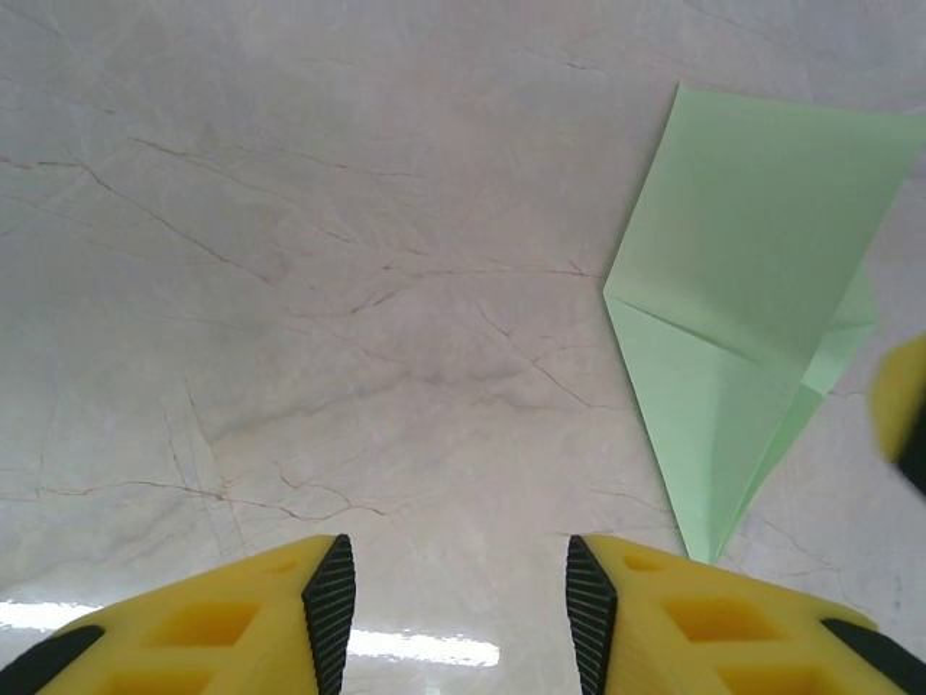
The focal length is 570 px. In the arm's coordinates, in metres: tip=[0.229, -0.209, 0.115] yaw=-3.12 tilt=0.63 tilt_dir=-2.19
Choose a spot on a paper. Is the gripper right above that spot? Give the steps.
Paper: pixel (738, 296)
Where the gripper would land: (334, 469)
Gap right in the picture ≈ 0.173 m
Gap up in the picture ≈ 0.062 m
Picture right, in the arm's axes = (cos(yaw), sin(yaw)) = (cos(-3.12), sin(-3.12)) = (-1.000, -0.022)
Picture up, in the arm's axes = (-sin(yaw), cos(yaw)) = (0.022, -1.000)
Move = gap right * picture right + gap up * picture up = 0.173 * (-1.000, -0.022) + 0.062 * (0.022, -1.000) = (-0.172, -0.066) m
Goal = tip + move = (0.229, -0.209) + (-0.172, -0.066) = (0.057, -0.275) m
Distance to move = sqrt((-0.172)^2 + (-0.066)^2) = 0.184 m
Lined up (within 0.02 m)? 0.184 >= 0.02, so no
